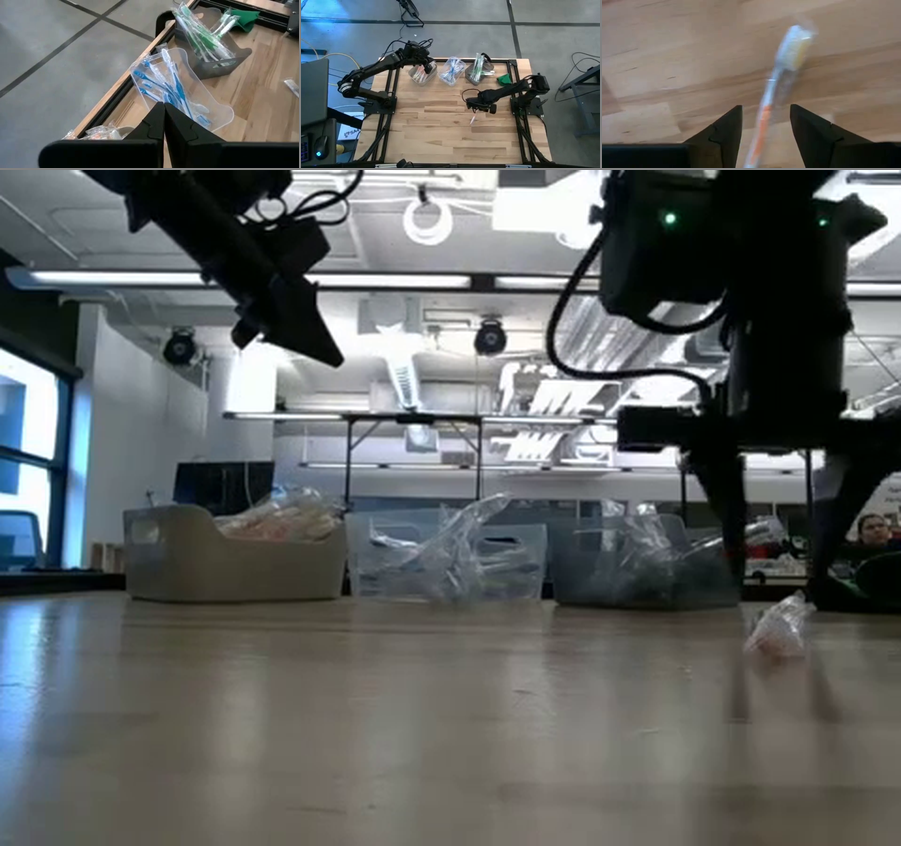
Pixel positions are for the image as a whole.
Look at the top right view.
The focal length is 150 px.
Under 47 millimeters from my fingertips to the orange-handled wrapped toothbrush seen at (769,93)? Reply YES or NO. YES
